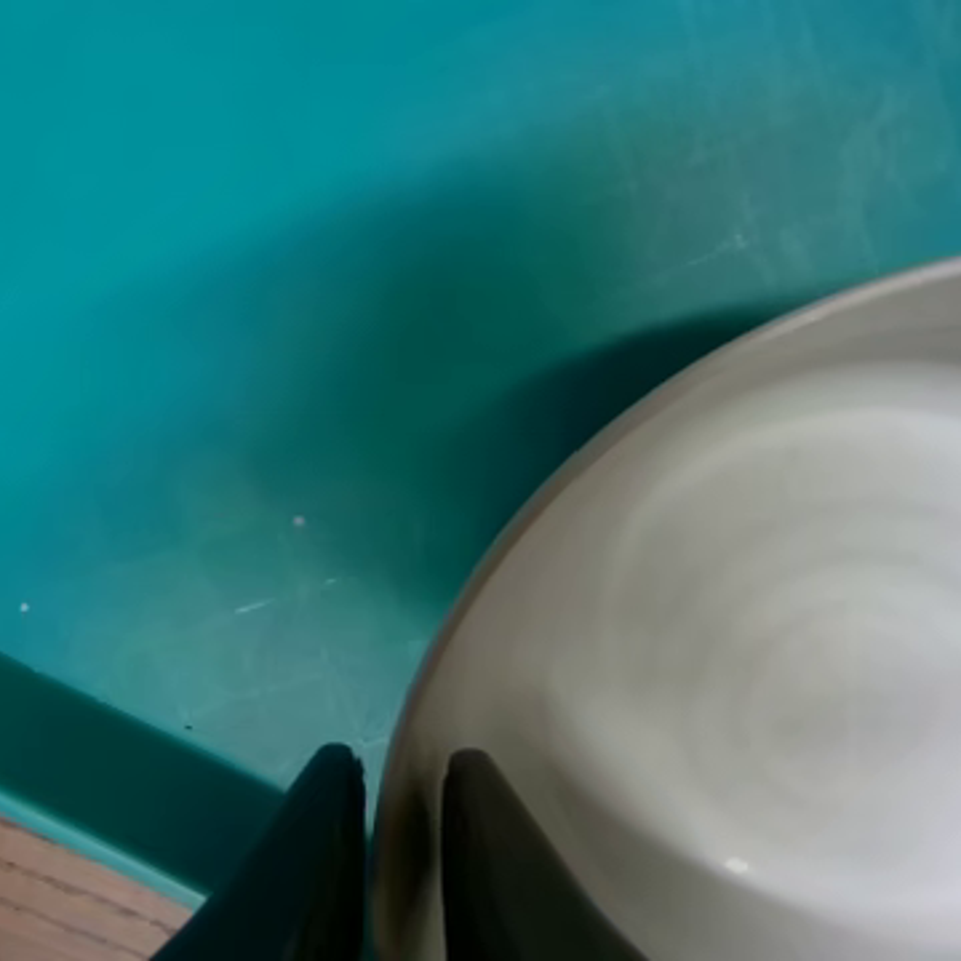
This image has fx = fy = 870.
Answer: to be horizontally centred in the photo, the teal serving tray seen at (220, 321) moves right.
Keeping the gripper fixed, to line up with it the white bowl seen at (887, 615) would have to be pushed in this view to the left.
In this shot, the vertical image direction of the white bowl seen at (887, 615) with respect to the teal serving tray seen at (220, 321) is down.
